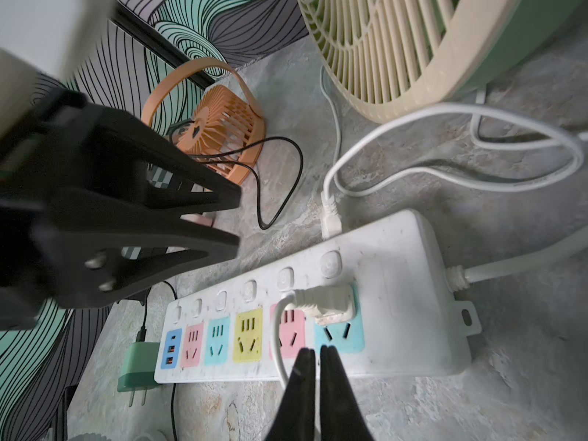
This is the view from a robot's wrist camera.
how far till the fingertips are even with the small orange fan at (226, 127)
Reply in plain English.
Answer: Projected onto the approach axis, the distance from the fingertips to the small orange fan at (226, 127) comes to 25.8 cm.
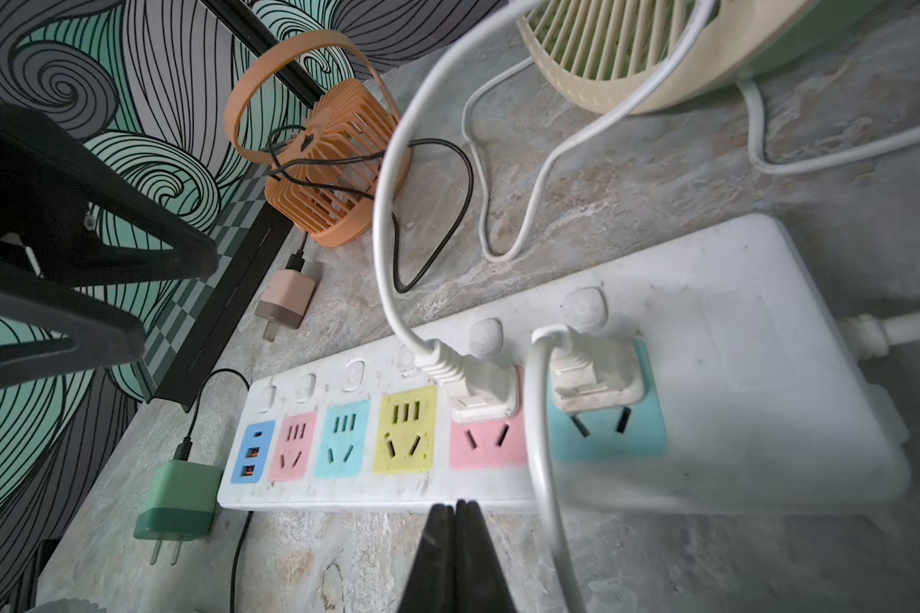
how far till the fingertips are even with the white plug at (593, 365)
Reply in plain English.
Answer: Projected onto the approach axis, the distance from the fingertips to the white plug at (593, 365) comes to 2.3 cm.
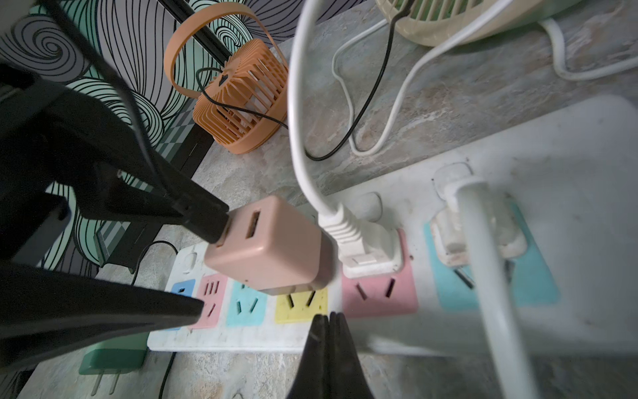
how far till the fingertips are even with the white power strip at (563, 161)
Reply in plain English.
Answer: Projected onto the approach axis, the distance from the fingertips to the white power strip at (563, 161) comes to 2.0 cm.
